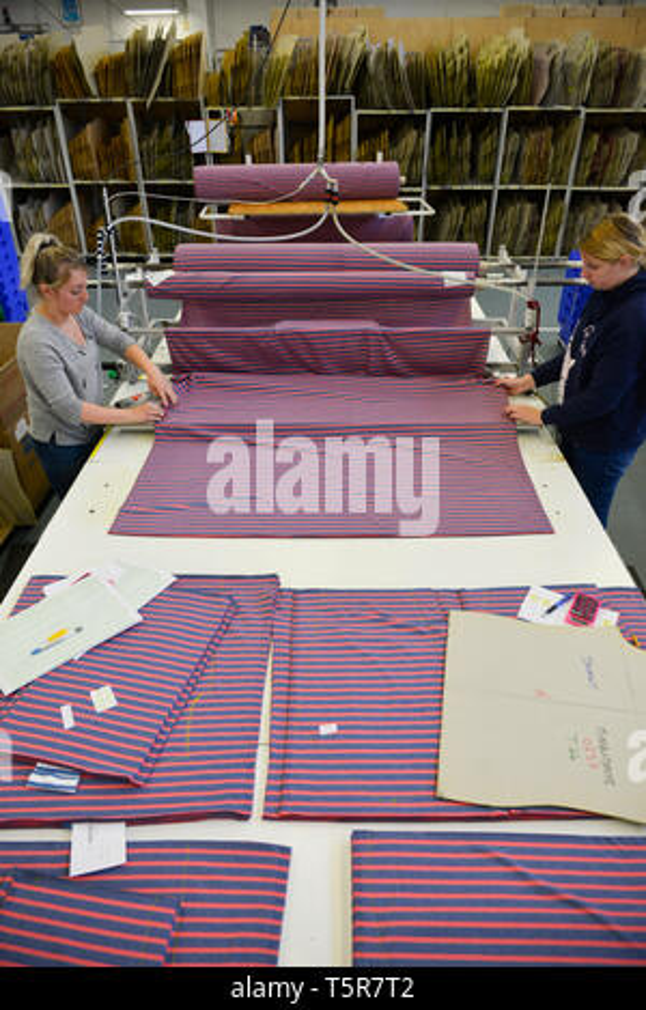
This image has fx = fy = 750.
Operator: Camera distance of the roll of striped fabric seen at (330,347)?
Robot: 3520 millimeters.
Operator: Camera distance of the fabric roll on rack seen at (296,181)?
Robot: 4693 millimeters.
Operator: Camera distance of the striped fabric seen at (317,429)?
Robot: 3205 millimeters.
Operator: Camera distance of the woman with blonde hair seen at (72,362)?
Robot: 3027 millimeters.
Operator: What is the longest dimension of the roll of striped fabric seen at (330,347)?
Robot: 1500 millimeters.
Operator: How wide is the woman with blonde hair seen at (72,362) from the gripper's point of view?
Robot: 492 millimeters.
